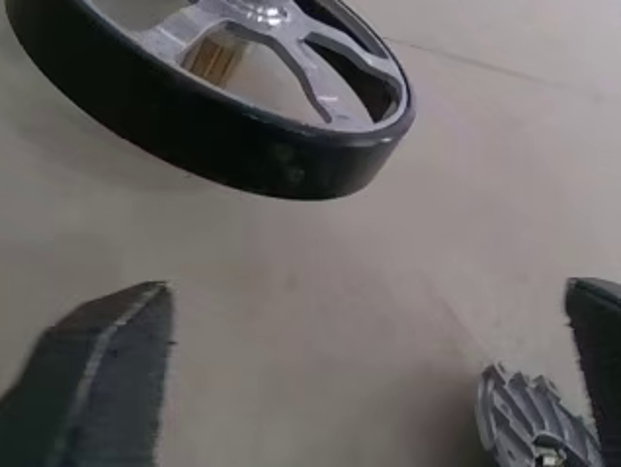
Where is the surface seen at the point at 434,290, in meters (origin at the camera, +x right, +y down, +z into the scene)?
(0.033, 0.015, 0.210)

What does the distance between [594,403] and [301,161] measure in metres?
0.066

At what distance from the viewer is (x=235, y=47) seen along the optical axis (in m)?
0.167

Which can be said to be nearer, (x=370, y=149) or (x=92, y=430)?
(x=92, y=430)

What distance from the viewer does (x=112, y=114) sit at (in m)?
0.133

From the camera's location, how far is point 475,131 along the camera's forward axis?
0.286m

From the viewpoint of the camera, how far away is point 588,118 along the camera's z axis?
39.0 centimetres

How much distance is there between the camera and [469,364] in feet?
0.667

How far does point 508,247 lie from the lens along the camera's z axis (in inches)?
9.96

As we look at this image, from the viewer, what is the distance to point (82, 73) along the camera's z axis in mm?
132

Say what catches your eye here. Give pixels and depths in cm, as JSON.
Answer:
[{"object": "spoked rotor", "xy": [209, 42], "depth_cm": 15.8}]

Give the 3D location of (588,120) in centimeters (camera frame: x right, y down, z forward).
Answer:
(13.9, -5.7, 38.8)

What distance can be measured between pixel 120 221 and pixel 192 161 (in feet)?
0.075

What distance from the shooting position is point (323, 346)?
16.6 centimetres

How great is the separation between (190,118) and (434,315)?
98 millimetres

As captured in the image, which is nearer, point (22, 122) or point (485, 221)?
point (22, 122)

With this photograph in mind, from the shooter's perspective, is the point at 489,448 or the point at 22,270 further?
the point at 489,448

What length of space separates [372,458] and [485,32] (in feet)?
0.798
